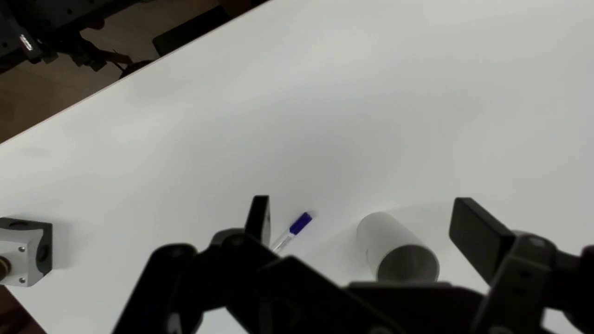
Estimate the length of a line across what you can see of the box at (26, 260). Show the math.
Real size ≈ 9.5 cm
Endpoints: (26, 220), (26, 286)
Size in pixels = 286 - 220 = 66 px
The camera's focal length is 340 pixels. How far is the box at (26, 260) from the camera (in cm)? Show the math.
Depth = focal length · real size / size in pixels = 340 · 9.5 / 66 = 48.9 cm
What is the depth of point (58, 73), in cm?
123.1
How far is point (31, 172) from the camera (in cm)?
49.1
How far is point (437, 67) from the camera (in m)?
0.501
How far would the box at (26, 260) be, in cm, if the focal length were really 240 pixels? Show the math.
Depth = focal length · real size / size in pixels = 240 · 9.5 / 66 = 34.5 cm
